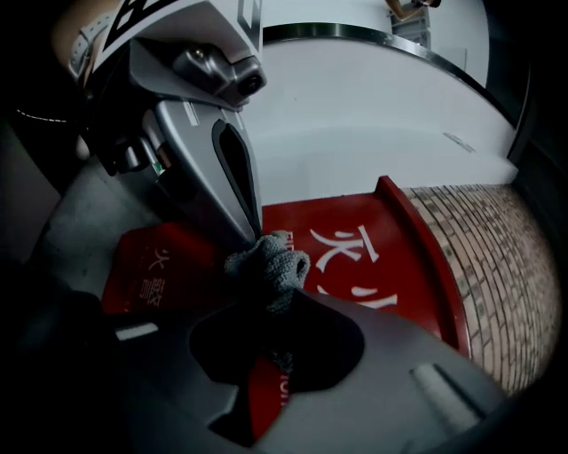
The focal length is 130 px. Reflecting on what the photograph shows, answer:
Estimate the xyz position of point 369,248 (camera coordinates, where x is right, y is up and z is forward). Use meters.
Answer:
(0.085, -0.025, 0.118)

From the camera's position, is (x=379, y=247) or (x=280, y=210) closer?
(x=379, y=247)

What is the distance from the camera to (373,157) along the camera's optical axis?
36.6cm

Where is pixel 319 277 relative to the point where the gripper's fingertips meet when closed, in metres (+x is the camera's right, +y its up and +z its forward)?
(0.040, 0.005, 0.005)

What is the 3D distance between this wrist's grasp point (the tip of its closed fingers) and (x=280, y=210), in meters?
0.095

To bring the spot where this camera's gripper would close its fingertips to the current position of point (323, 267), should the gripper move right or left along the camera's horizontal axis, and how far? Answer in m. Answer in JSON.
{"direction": "right", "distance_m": 0.044}

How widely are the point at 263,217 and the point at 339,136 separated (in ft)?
1.318

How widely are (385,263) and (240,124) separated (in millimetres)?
178

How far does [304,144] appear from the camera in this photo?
400mm

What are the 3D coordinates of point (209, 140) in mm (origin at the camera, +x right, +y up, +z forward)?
(-37, 42, 57)

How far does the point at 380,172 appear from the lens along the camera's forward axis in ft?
1.278

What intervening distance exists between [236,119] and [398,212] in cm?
19.5

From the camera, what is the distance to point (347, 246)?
4.90 inches

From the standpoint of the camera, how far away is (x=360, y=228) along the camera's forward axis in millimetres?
133

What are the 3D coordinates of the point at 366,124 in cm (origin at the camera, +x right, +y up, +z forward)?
(27.1, 32.0, 33.3)

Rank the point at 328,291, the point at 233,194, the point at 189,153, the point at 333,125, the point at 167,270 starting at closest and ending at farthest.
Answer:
the point at 189,153
the point at 233,194
the point at 328,291
the point at 167,270
the point at 333,125

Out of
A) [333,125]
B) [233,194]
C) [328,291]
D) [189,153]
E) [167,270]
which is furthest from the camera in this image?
[333,125]

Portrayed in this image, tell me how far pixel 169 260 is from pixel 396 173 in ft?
2.175

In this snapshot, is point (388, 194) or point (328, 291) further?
point (388, 194)

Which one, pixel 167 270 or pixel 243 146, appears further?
pixel 167 270

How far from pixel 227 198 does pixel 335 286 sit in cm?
10.7

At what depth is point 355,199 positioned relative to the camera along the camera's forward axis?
16.1cm

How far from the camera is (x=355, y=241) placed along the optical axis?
0.125 meters

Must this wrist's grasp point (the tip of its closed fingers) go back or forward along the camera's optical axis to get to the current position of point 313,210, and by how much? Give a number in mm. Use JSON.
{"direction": "forward", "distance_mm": 55}

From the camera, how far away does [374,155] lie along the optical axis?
363 millimetres

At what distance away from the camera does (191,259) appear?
0.149 meters

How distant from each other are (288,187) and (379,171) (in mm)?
322
